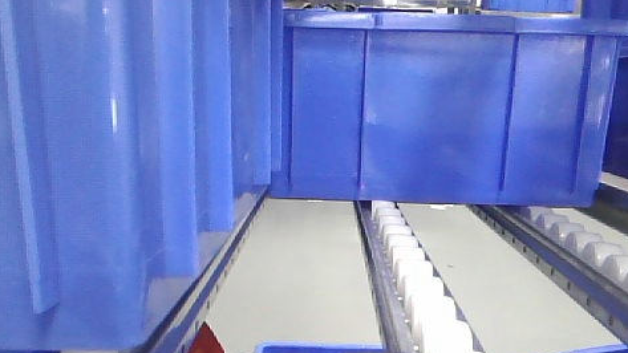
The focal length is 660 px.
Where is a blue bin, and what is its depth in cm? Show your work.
Position in the image: (428, 109)
Opposite edges: (450, 202), (457, 16)
Apparent span = √((457 − 450)² + (202 − 16)²) = 186 px
Real span ≈ 17.5 cm
Distance = focal length × real span ÷ apparent span = 660 × 17.5 ÷ 186 = 62.1 cm
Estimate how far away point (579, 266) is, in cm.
49.4
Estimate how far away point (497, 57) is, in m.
0.607
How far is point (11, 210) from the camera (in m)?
0.197
